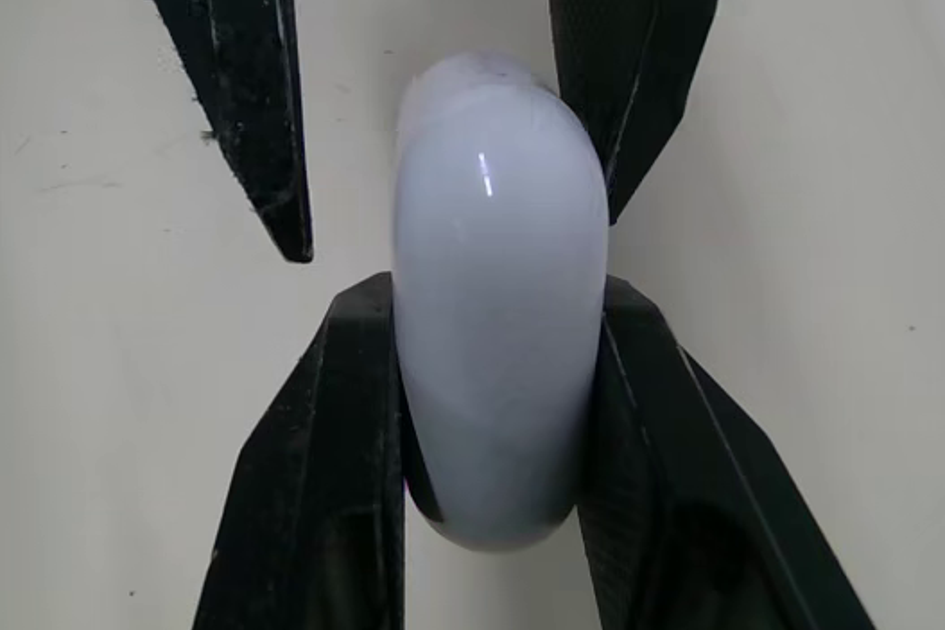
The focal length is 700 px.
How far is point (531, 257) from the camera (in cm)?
6.1
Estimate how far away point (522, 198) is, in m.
0.061
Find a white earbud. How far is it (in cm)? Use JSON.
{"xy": [501, 198], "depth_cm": 6.1}
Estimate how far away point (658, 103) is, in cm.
7.5
